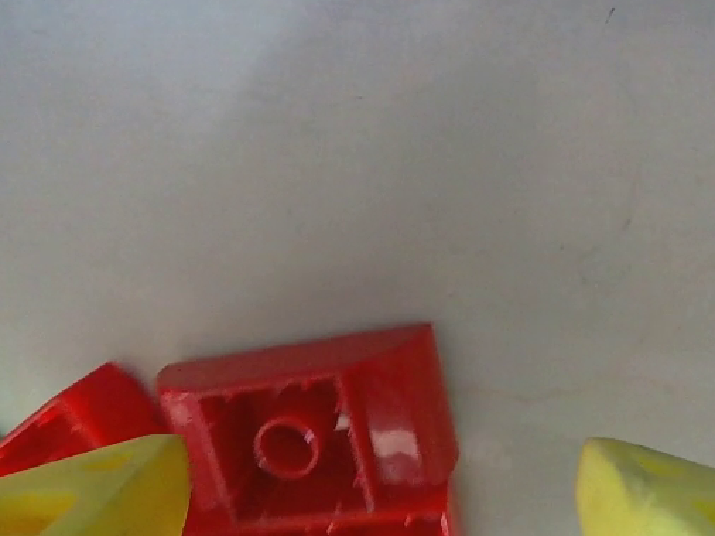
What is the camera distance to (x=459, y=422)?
12.8 cm

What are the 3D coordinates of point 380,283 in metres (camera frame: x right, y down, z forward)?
(0.005, 0.003, 0.123)

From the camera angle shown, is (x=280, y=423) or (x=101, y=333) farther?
(x=101, y=333)

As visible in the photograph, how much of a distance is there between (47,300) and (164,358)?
33 millimetres

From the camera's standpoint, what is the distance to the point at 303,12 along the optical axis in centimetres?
11.2

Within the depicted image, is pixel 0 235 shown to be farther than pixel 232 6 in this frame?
Yes

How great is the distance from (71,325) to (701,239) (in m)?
0.146

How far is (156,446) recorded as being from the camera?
8.6cm

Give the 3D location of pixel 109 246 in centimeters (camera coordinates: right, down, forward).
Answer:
(-5.9, -0.5, 13.3)

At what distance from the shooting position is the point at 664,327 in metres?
0.114

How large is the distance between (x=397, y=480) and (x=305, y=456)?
19mm

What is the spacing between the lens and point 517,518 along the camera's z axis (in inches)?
5.14

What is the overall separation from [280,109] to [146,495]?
0.078 meters

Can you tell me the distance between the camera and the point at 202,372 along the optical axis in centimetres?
12.1

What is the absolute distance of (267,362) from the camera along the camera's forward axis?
4.69 inches

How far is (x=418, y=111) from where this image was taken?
11.3 cm

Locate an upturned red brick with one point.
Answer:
(308, 449)
